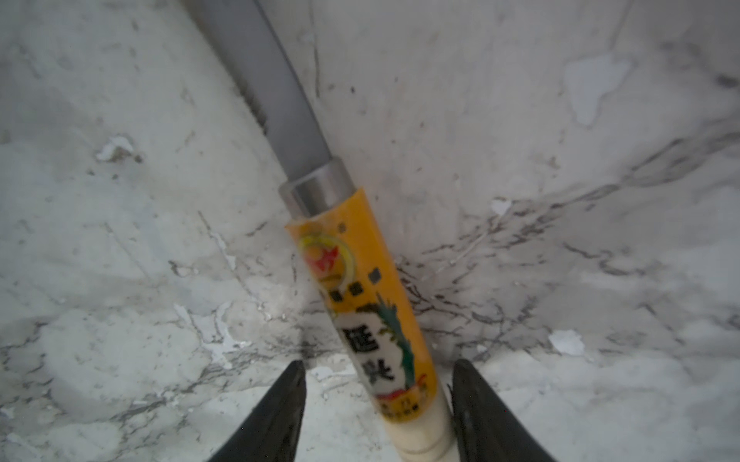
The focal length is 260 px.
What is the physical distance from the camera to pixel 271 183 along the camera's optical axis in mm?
75

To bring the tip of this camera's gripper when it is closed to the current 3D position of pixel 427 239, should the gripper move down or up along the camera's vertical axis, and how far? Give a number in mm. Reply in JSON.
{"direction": "up", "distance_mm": 48}

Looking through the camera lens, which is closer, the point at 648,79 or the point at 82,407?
the point at 648,79

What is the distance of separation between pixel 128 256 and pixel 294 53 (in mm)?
80

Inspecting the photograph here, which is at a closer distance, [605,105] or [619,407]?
[605,105]

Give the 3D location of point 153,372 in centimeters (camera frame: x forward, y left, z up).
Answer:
(10.4, 8.8, -5.4)

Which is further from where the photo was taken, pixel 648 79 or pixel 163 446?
pixel 163 446

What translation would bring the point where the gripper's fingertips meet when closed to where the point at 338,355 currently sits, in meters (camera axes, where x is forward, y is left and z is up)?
(0.003, 0.013, 0.006)

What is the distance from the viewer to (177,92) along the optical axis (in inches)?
2.61

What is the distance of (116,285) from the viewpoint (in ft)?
0.291

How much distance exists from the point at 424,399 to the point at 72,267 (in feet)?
0.397

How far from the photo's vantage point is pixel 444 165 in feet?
0.235

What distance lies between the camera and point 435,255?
8.2cm

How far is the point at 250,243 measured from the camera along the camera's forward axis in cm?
8.2

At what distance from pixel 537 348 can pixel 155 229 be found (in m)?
0.135

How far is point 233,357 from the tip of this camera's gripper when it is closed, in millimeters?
54

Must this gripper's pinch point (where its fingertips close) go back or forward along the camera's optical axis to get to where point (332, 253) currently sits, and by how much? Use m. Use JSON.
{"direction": "back", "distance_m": 0.038}

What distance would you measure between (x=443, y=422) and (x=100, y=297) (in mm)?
123

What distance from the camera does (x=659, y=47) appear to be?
0.060 meters

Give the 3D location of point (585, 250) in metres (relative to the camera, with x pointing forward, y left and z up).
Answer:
(0.080, -0.066, -0.006)

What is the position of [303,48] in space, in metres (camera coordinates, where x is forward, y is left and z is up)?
(0.062, 0.017, 0.041)

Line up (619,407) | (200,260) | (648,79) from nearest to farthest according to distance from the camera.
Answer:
(648,79)
(200,260)
(619,407)

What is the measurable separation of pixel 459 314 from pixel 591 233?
0.046m

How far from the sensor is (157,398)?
109mm

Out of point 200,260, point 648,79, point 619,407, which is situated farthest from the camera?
point 619,407

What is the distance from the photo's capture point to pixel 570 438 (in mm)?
113

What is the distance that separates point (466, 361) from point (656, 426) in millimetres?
96
